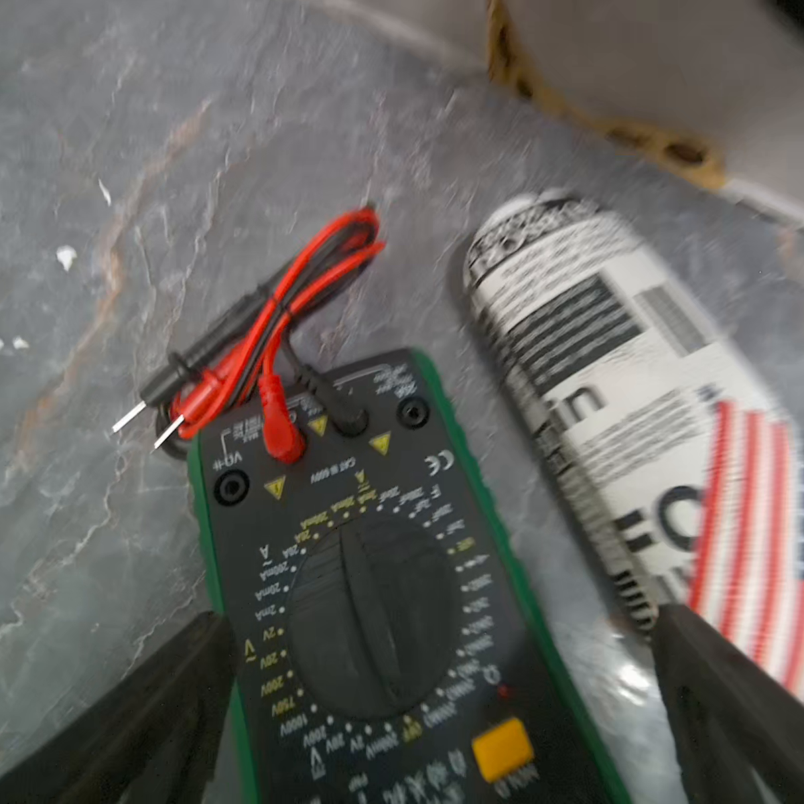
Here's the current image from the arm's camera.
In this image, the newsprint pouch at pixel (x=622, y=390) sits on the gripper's right.
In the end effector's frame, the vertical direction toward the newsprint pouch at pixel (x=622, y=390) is up.
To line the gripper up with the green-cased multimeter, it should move 1.8 centimeters to the left and 0.6 centimeters up.
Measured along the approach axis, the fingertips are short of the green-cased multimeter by 3.4 centimeters.
